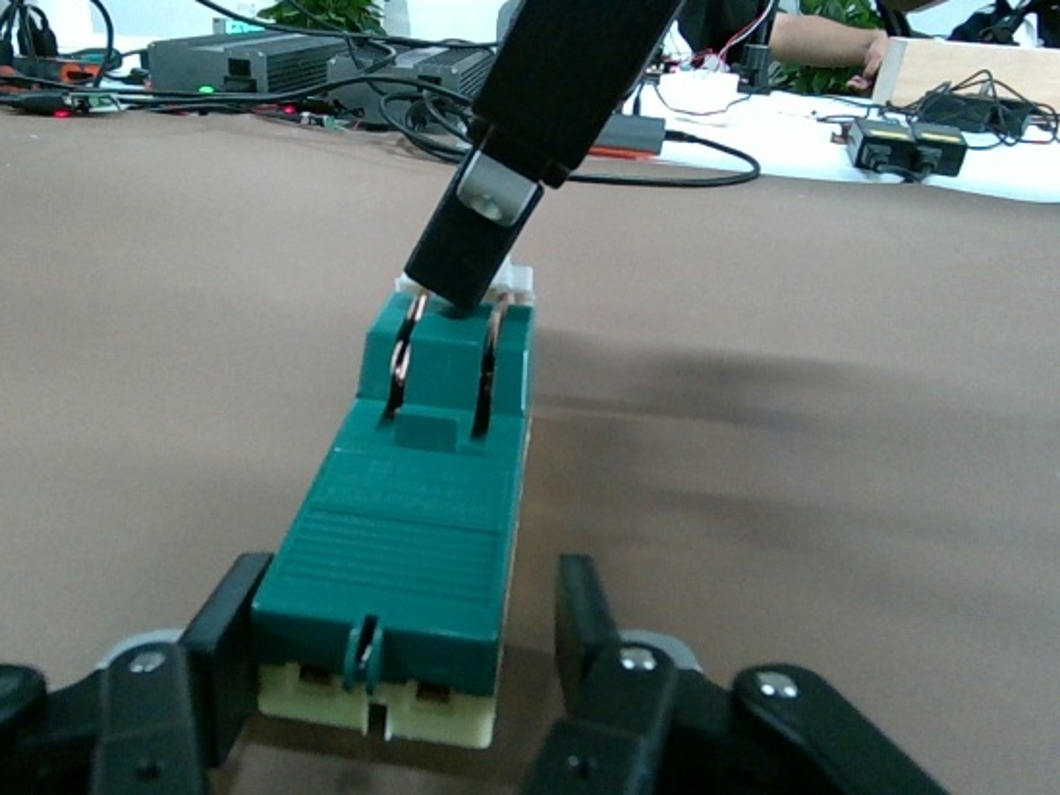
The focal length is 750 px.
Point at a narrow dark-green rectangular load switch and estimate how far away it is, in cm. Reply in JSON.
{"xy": [381, 603], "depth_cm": 13.2}
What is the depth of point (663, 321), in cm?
32.1
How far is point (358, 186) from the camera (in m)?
0.480
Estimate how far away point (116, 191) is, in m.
0.439
